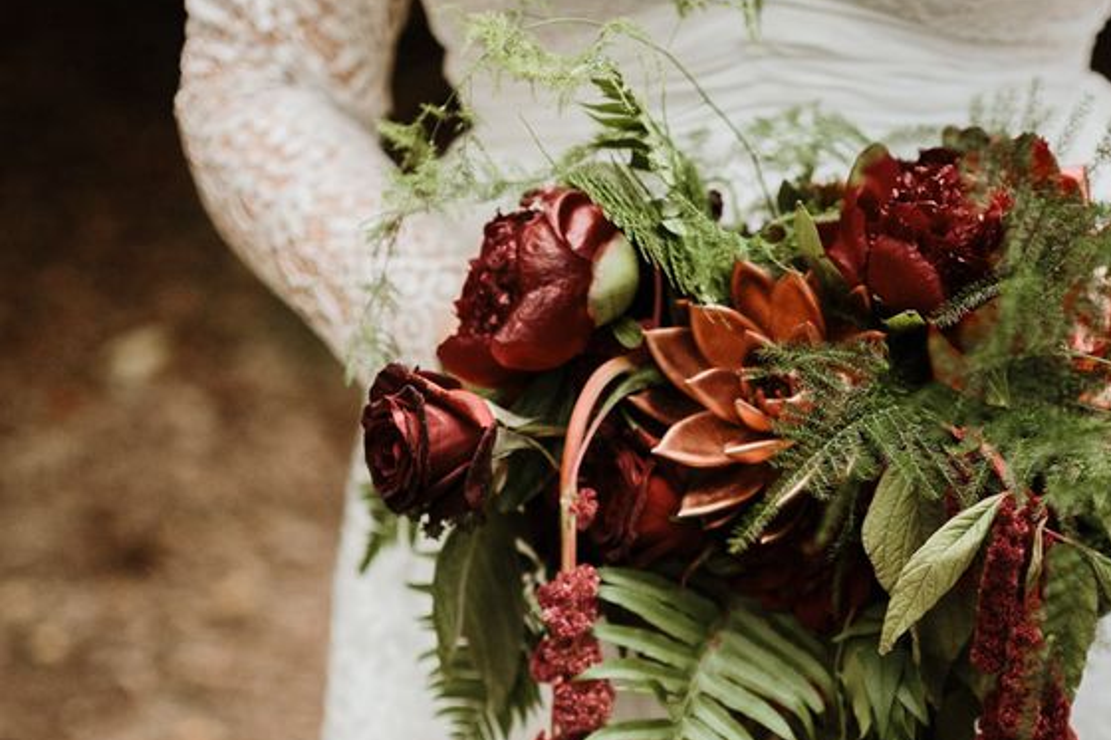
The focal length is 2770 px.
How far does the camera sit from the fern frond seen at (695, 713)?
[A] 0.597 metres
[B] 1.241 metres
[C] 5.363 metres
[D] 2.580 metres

B

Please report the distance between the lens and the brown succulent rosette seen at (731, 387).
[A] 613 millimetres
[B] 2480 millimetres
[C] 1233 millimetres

C

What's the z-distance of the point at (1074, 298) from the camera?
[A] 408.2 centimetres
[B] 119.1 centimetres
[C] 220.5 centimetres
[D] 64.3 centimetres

B

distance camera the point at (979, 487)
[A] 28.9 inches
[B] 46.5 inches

B

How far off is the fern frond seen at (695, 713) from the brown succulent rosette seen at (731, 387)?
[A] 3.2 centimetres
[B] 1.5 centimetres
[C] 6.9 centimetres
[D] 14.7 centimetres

D

